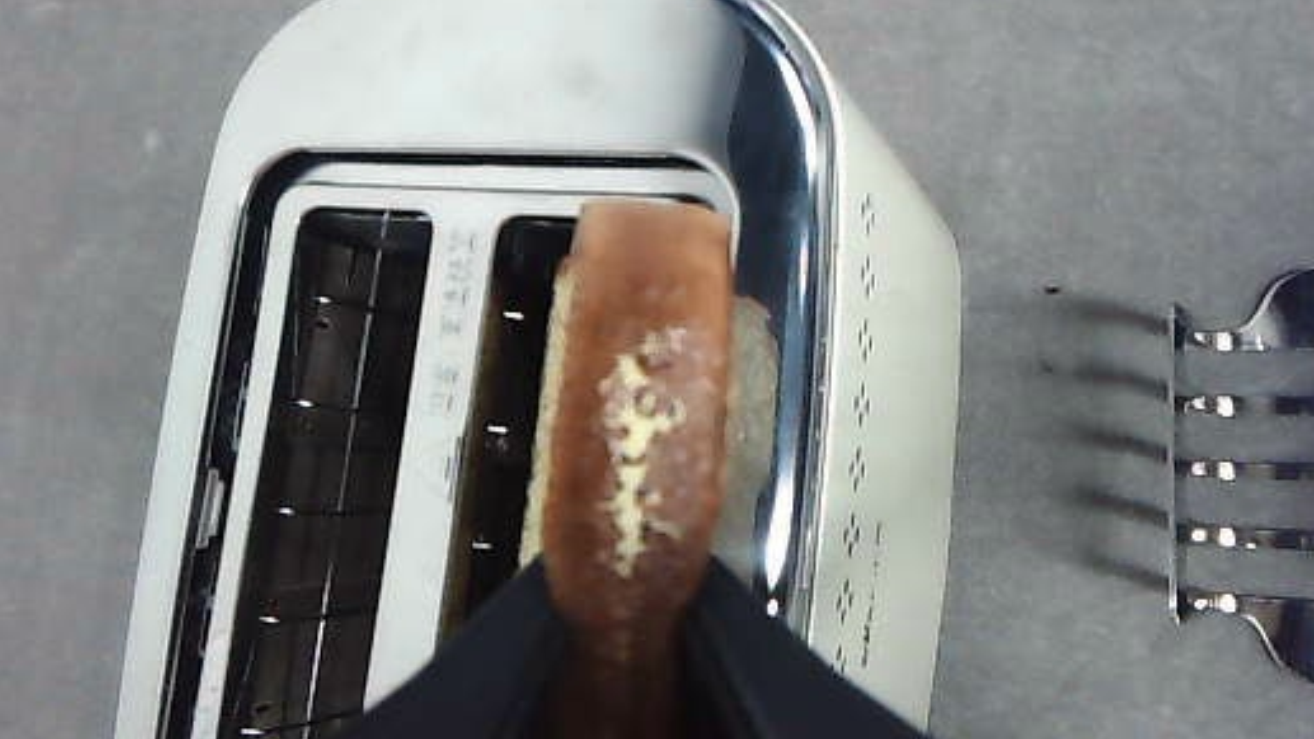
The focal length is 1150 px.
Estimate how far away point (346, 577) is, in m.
0.29
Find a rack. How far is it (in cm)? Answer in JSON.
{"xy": [1294, 478], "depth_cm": 33.1}
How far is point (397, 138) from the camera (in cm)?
25.6
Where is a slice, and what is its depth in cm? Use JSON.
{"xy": [634, 415], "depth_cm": 10.4}
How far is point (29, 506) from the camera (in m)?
0.54
